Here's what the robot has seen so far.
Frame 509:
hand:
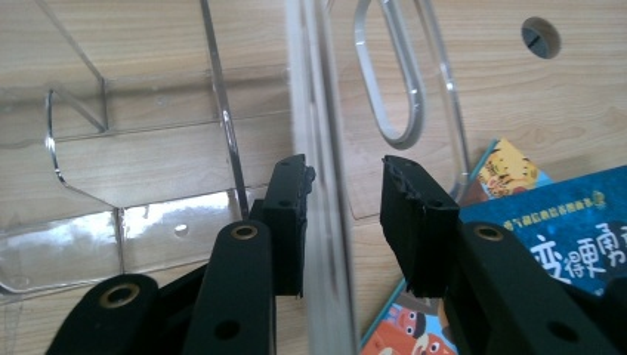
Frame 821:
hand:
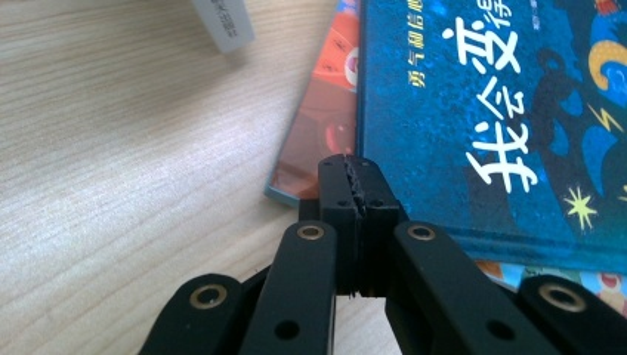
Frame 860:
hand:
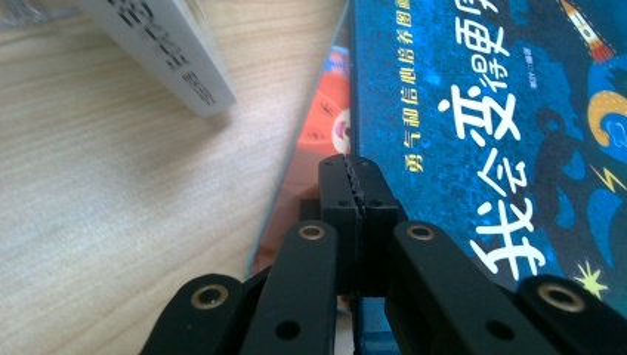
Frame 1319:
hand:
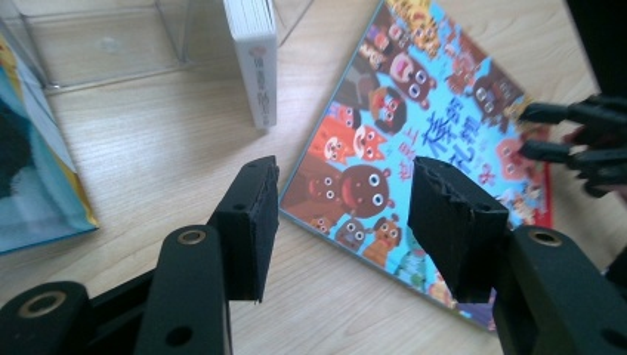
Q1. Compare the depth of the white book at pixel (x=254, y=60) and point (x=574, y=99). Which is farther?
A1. point (x=574, y=99)

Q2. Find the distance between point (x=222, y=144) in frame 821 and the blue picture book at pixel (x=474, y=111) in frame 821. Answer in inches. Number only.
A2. 4.2

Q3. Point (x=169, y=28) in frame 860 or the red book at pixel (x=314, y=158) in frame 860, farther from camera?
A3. red book at pixel (x=314, y=158) in frame 860

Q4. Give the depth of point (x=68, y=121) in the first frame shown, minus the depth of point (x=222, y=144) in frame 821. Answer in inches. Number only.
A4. 3.9

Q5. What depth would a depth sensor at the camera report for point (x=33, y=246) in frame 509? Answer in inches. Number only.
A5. 8.1

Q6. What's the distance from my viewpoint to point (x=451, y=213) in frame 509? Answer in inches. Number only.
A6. 3.0

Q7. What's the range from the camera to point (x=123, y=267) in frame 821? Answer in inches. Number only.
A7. 4.2

